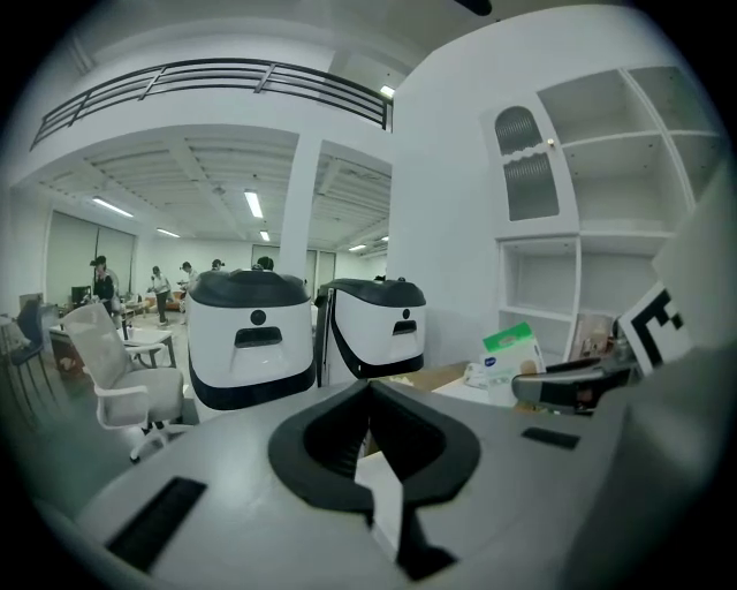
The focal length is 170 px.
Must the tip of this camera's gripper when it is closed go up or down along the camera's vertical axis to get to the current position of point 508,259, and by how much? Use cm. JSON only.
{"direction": "up", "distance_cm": 19.0}

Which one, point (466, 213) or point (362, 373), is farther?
point (466, 213)

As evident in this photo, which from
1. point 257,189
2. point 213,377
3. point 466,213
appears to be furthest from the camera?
point 257,189

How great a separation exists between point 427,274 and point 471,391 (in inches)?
35.07

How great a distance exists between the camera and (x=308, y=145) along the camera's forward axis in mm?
1207

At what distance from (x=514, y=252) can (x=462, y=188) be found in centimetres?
59.8

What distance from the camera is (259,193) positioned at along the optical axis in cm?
254.5

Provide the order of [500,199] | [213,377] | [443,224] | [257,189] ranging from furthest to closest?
1. [257,189]
2. [443,224]
3. [500,199]
4. [213,377]

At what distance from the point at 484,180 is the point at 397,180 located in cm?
96.6

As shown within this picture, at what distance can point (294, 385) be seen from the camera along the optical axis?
650mm

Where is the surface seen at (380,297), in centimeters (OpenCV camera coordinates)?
(5.9, 1.4, 81.3)

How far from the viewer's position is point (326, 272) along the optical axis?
4390mm

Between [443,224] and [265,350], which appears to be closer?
[265,350]

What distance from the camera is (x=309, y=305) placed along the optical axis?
0.736 m

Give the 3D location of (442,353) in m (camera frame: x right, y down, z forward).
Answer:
(0.491, 0.384, 1.060)

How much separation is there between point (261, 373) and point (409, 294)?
2.485ft

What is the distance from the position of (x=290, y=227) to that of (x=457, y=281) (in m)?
1.274

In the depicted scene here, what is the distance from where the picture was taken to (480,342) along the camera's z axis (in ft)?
2.741

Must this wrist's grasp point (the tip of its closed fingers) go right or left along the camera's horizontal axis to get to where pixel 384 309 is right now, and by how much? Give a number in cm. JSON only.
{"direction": "right", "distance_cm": 6.7}

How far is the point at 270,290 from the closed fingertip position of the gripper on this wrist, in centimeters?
59.4

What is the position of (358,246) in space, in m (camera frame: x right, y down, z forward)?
(-0.233, -1.233, 4.286)

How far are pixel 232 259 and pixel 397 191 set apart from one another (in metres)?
4.186

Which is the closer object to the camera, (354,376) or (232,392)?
(232,392)

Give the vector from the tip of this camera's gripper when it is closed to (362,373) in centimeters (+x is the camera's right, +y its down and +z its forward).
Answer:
(-3.6, 32.8, 68.5)

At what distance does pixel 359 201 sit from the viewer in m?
2.885

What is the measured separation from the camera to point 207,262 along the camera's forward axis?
3477mm

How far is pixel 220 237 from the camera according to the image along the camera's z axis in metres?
3.558
